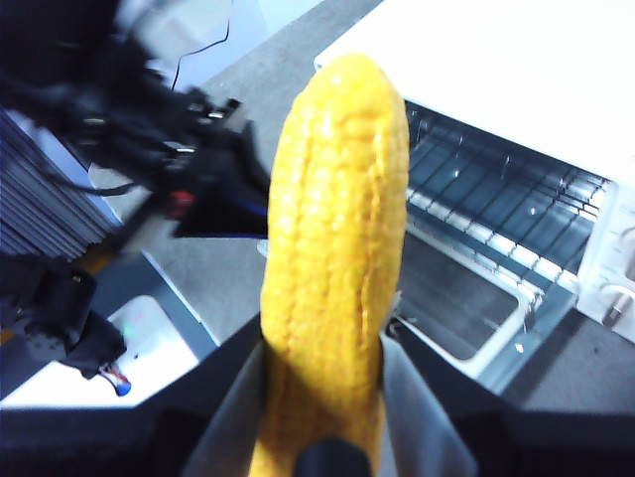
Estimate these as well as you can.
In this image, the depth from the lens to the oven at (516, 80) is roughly 36.1 cm.
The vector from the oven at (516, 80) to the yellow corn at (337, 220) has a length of 32.4 cm.
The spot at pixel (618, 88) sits 33.0 cm from the camera.
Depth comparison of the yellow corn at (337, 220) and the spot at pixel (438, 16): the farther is the spot at pixel (438, 16).
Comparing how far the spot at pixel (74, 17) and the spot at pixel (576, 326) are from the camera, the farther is the spot at pixel (576, 326).
